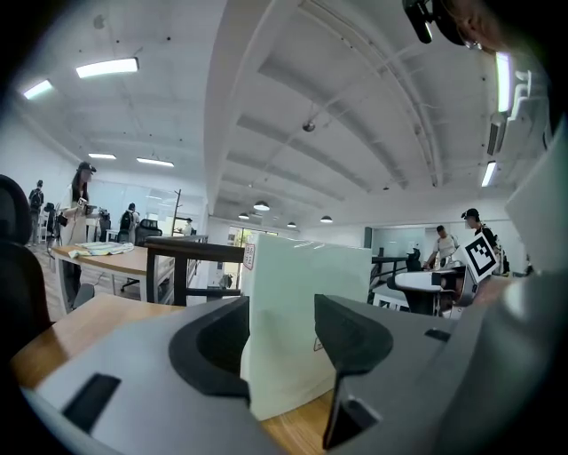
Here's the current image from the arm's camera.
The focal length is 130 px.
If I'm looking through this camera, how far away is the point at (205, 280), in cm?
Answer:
Approximately 285.0 cm.
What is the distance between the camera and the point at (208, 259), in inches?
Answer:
Approximately 24.0 in.
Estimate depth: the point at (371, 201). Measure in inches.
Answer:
Approximately 218.5 in.
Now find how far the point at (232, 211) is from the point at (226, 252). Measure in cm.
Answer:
Approximately 751.3 cm.
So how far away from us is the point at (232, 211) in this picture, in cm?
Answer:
Approximately 756.4 cm.
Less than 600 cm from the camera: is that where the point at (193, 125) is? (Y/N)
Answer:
Y.
